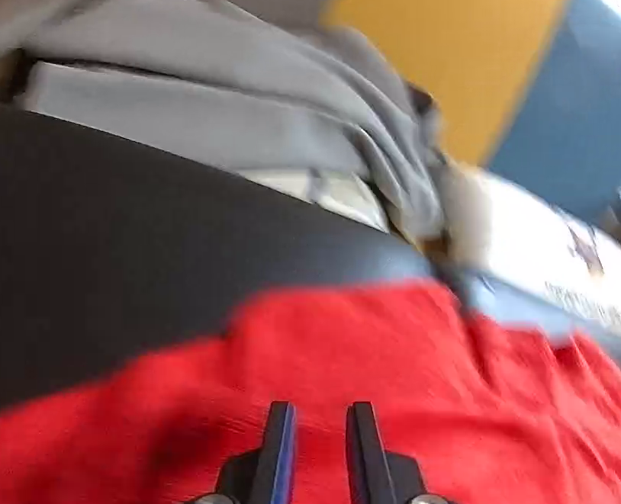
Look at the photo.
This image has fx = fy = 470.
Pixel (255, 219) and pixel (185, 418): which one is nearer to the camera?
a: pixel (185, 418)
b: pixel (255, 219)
a
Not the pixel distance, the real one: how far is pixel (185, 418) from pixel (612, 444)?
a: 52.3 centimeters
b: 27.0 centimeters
b
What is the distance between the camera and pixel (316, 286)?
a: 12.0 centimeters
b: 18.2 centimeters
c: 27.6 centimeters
c
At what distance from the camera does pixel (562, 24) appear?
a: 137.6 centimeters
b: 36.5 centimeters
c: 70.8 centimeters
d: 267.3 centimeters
c
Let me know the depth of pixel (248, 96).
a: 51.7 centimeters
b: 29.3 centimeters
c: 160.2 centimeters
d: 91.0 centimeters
a
